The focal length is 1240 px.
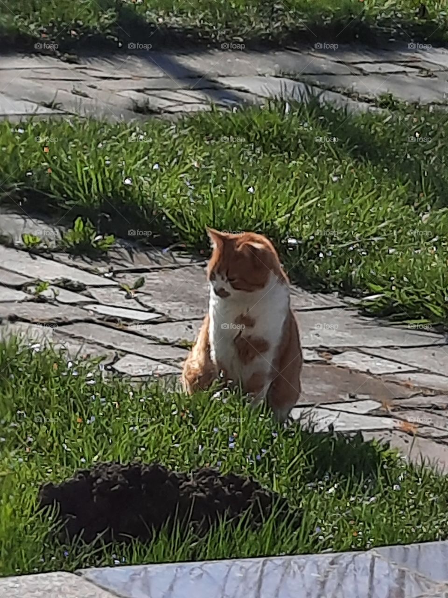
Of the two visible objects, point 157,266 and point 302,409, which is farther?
point 157,266

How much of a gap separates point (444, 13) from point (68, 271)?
6151 mm

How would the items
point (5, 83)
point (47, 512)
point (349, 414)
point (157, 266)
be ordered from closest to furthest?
point (47, 512)
point (349, 414)
point (157, 266)
point (5, 83)

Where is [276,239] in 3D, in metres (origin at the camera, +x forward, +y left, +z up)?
(5.95, -0.25, 0.28)

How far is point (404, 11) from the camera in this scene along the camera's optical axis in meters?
10.4

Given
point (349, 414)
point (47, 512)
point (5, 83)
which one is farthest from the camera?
point (5, 83)

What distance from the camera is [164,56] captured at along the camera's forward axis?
8891 millimetres

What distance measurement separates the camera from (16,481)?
11.1 ft

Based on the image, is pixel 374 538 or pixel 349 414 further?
pixel 349 414

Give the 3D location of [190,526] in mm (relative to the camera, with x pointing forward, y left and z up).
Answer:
(3227, 88, -592)

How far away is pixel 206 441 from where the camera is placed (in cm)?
374

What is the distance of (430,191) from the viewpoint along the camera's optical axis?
6.82 m

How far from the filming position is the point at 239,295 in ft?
13.5

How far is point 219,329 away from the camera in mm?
4156

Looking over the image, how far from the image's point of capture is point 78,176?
6133 millimetres

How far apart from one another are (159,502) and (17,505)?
0.37 metres

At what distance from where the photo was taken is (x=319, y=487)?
3.65 meters

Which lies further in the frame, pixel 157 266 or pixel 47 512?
pixel 157 266

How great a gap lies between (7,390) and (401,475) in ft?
4.19

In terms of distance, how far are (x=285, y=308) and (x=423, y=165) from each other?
3.13m

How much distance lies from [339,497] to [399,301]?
207cm

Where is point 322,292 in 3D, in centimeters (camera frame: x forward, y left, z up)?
(571, -45, 3)

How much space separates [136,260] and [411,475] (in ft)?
7.65
